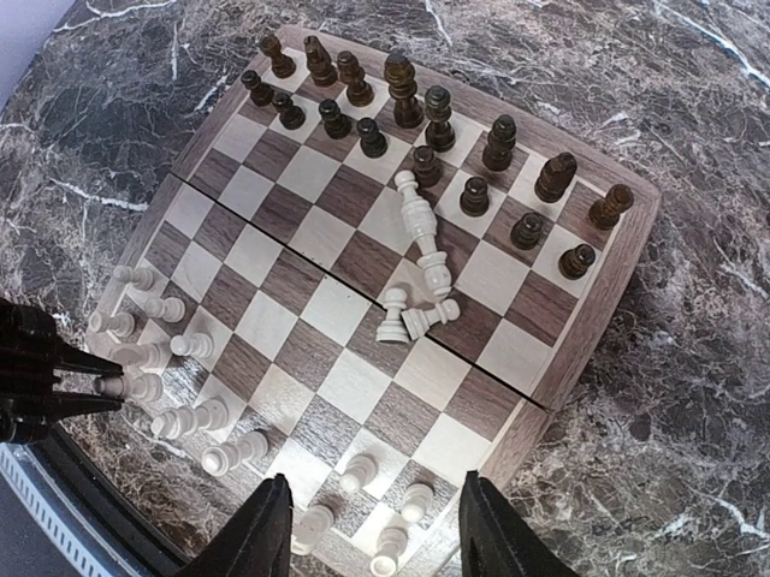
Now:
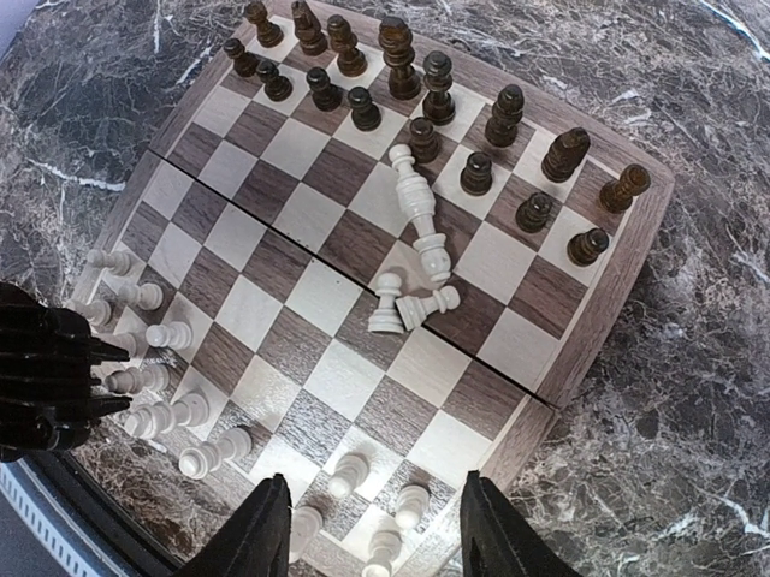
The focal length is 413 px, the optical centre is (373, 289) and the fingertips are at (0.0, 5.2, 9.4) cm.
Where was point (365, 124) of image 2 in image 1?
[372, 151]
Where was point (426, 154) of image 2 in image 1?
[428, 179]
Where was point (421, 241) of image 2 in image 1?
[424, 259]
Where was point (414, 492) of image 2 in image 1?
[419, 490]
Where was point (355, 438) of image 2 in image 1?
[364, 440]
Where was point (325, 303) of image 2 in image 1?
[337, 316]
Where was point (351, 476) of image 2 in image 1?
[361, 475]
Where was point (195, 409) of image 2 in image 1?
[215, 413]
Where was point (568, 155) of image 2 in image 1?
[557, 178]
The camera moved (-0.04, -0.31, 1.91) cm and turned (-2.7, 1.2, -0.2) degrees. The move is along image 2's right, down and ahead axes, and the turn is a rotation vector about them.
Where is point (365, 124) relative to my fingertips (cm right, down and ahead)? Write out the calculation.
Same point in image 1: (372, 151)
Lens distortion: small
Without the rotation = (372, 151) rotated by (2.7, -1.2, 0.2) degrees = (364, 129)
Shift in y = 129 − 124 = 5 px, too small to triangulate
Estimated depth ≈ 20.2 cm
Right of the camera ≈ -0.4 cm
Down from the camera ≈ -8.5 cm
From the fingertips = (right, down, depth) − fingertips = (-0.4, -8.5, 20.2) − (0.0, 5.2, 9.4) = (-0.4, -13.7, 10.8) cm
Between the fingers? no
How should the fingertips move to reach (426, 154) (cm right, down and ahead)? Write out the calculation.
Same point in image 1: (428, 179)
Lens distortion: small
Without the rotation = (428, 179) rotated by (2.7, -1.2, 0.2) degrees = (420, 158)
Shift in x = 420 − 426 = -6 px, too small to triangulate
Estimated depth ≈ 19.4 cm
Right of the camera ≈ 2.6 cm
Down from the camera ≈ -6.6 cm
From the fingertips = (right, down, depth) − fingertips = (2.6, -6.6, 19.4) − (0.0, 5.2, 9.4) = (2.6, -11.8, 10.0) cm
Between the fingers? no
